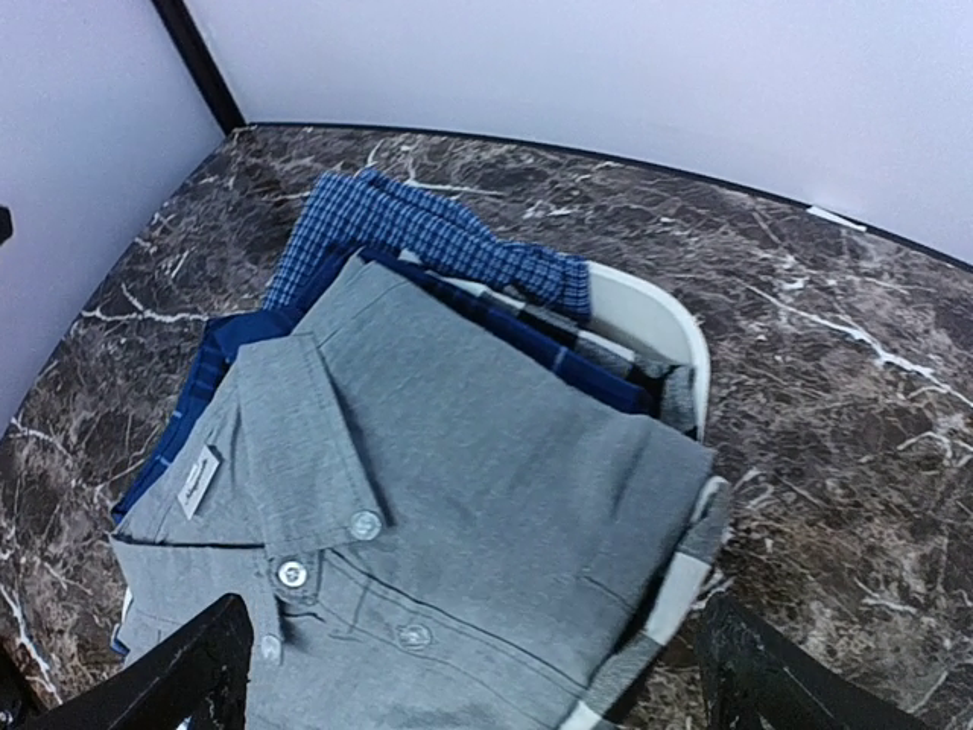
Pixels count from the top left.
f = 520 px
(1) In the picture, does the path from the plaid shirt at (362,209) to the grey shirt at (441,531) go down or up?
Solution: Down
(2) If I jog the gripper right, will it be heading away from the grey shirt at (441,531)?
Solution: Yes
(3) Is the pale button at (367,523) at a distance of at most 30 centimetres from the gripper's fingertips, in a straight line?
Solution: Yes
